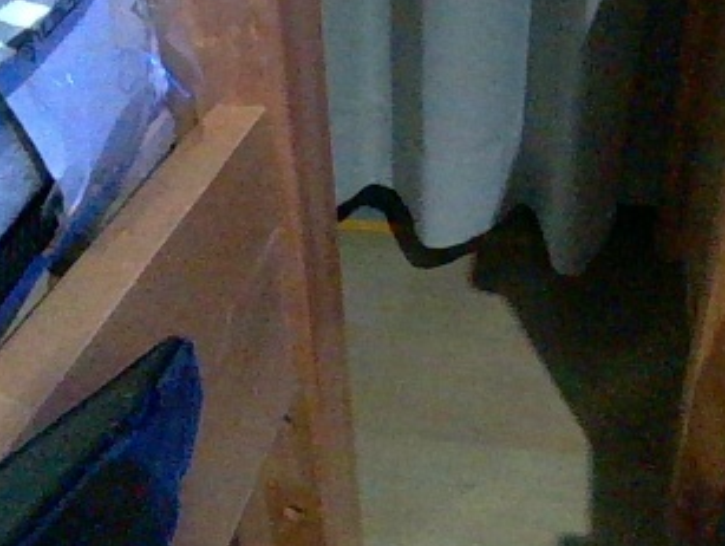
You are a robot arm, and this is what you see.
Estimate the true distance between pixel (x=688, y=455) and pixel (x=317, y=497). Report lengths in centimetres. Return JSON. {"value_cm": 23.6}
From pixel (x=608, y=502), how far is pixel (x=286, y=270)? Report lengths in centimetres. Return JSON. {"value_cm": 38.1}
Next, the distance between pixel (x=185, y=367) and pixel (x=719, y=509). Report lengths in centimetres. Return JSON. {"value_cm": 59.4}
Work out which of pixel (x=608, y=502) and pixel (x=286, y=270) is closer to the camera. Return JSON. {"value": "pixel (x=286, y=270)"}
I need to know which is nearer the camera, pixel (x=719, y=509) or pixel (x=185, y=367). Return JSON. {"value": "pixel (x=185, y=367)"}
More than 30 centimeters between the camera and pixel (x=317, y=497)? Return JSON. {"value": true}
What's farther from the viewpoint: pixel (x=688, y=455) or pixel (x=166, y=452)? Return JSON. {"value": "pixel (x=688, y=455)"}
